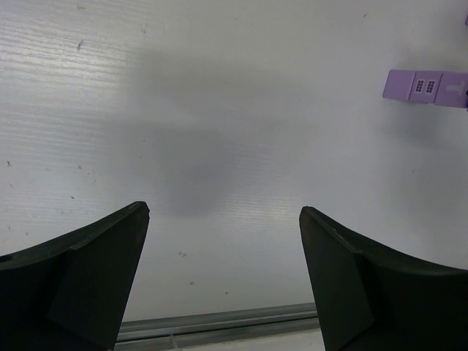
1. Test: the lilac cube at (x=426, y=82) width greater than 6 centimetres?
No
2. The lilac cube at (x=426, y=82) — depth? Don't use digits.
Twenty-eight centimetres
